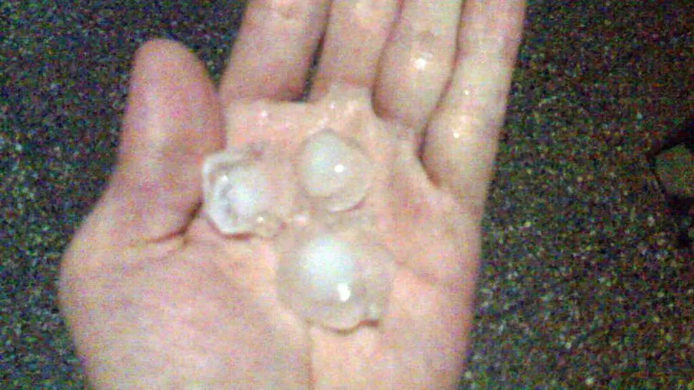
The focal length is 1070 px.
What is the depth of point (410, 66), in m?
0.338
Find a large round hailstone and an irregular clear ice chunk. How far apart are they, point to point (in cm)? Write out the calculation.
Large round hailstone: pixel (334, 276), depth ≈ 30.9 cm
Irregular clear ice chunk: pixel (238, 193), depth ≈ 31.2 cm
Difference in the image plane ≈ 3.7 cm
Depth difference = 31.2 − 30.9 = 0.3 cm
Total distance = √(difference in the image plane² + depth difference²) = √(3.7² + 0.3²) = 3.7 cm
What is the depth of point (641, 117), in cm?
40.1
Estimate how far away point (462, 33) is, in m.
0.339
